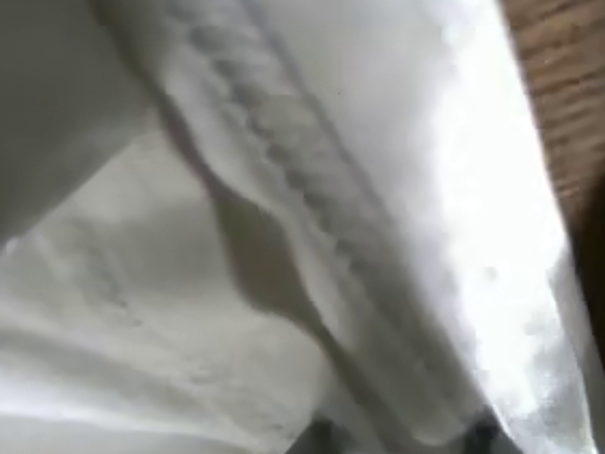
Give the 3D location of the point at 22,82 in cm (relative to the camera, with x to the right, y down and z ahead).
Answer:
(-3.0, -1.6, 7.9)

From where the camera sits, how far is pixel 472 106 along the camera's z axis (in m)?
0.069

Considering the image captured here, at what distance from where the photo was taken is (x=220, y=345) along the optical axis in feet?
0.324

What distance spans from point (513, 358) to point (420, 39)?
0.149 feet

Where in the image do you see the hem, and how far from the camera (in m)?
(362,250), 0.083 m

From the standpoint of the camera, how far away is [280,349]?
0.097 metres

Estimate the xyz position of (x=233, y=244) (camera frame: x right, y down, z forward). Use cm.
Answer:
(-0.8, 0.2, 8.7)

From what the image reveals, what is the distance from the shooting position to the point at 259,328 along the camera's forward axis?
0.095 m

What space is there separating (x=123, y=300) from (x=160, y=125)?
0.094 feet

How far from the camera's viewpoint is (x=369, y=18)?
0.216ft

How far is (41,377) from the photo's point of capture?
0.110m

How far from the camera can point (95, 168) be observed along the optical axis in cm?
8.4

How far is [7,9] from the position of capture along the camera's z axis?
7.4 centimetres

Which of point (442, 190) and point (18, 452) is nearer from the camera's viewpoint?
point (442, 190)

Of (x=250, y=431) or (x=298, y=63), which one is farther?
(x=250, y=431)

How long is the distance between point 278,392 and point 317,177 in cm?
3.9
